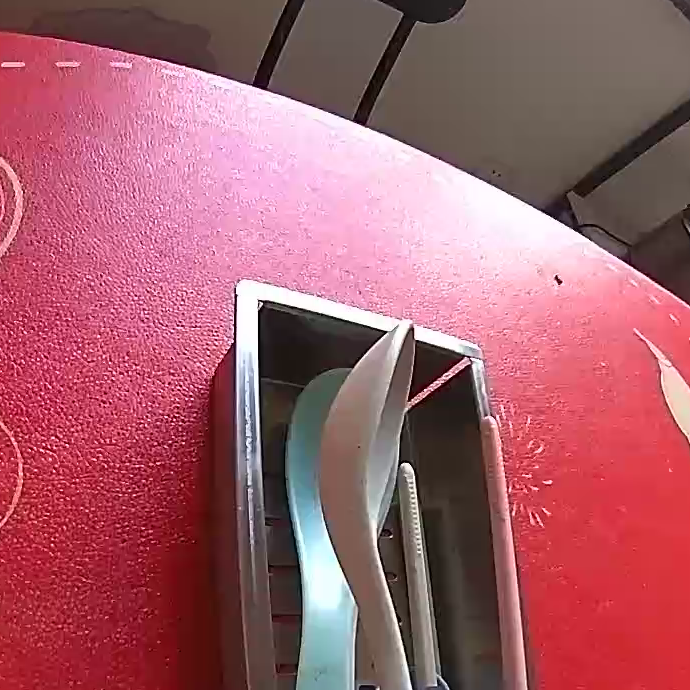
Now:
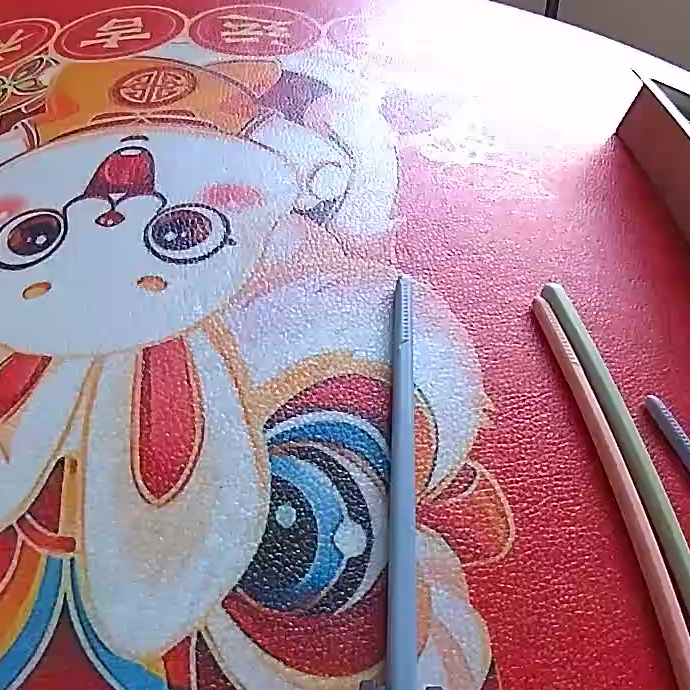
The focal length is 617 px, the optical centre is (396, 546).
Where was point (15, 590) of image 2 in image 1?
out of view
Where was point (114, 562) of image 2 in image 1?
out of view
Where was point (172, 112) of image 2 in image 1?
out of view
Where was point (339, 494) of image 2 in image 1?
out of view
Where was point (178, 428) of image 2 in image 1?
out of view
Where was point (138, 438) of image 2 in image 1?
out of view
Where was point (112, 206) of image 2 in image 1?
out of view
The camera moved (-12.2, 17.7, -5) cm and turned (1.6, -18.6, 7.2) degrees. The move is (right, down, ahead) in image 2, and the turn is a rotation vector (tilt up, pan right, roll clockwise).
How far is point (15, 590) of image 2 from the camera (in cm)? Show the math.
Same point in image 1: out of view, so can't triangulate
Depth by eye ≈ 11.9 cm
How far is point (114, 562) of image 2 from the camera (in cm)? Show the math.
Same point in image 1: out of view, so can't triangulate
Depth by eye ≈ 12.8 cm
